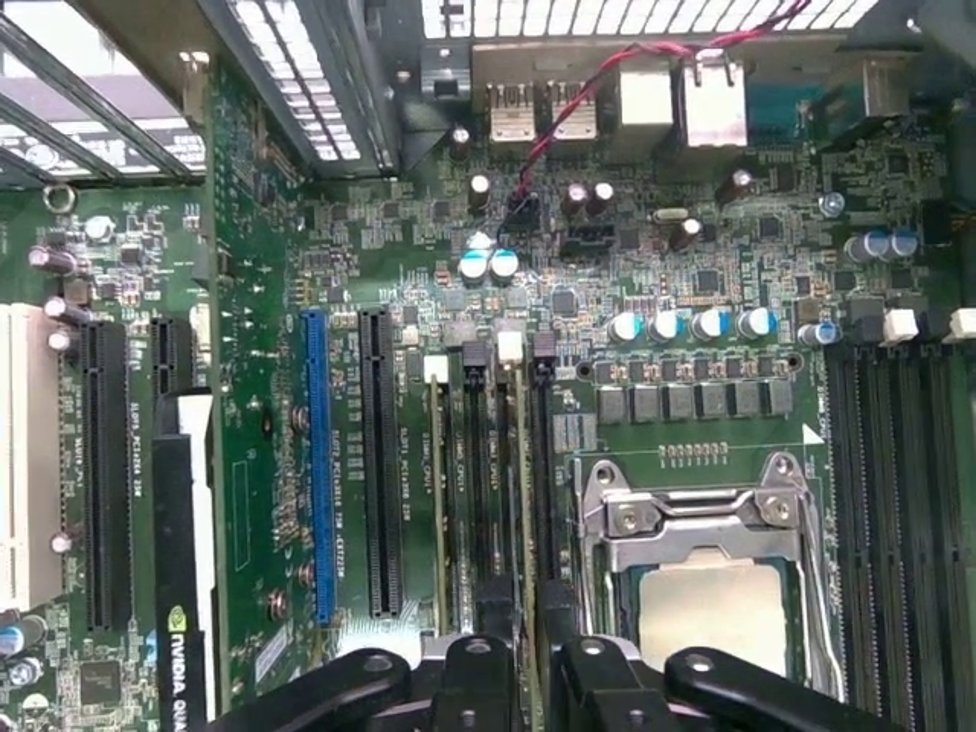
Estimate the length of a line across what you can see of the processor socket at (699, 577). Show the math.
True span: about 7.5 cm
Opposite edges: (578, 582), (823, 572)
Span in the image = sqrt((823 - 578)^2 + (582 - 572)^2) = 245 px
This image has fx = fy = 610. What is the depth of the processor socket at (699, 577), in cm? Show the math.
Depth = focal length * true span / span in the image = 610 * 7.5 / 245 = 18.7 cm
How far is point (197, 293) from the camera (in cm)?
18.5
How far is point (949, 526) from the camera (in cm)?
18.6
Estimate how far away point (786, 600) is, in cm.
18.2
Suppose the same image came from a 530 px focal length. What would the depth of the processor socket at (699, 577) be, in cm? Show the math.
Depth = focal length * true span / span in the image = 530 * 7.5 / 245 = 16.2 cm
